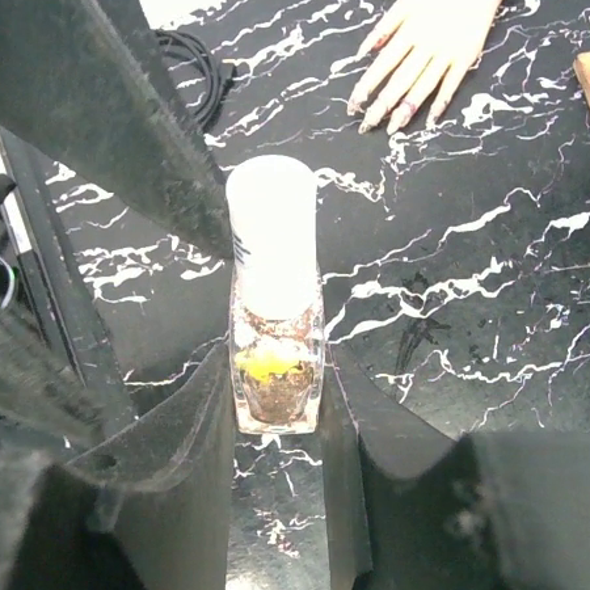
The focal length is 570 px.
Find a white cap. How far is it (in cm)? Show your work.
Pixel: (273, 184)
Endpoints: (234, 237), (315, 236)
Size in pixels = sqrt((315 - 234)^2 + (237 - 236)^2) = 81 px
True size ≈ 1.5 cm
Distance from the camera = focal length * true size / size in pixels = 570 * 1.5 / 81 = 10.6 cm
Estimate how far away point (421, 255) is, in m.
0.421
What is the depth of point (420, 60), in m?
0.470
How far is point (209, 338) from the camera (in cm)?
41.1
